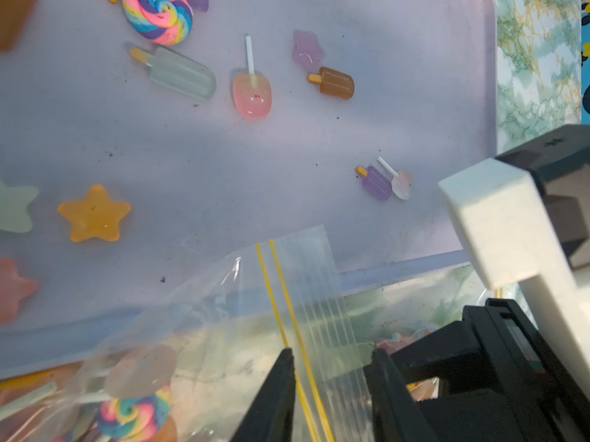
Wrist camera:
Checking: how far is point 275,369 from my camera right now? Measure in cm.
about 8.7 cm
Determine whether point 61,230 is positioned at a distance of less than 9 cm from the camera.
no
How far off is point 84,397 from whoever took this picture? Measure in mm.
about 120 mm
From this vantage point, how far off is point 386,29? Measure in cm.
about 20.3 cm
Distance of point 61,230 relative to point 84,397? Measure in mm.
about 61 mm
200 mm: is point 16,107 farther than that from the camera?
no
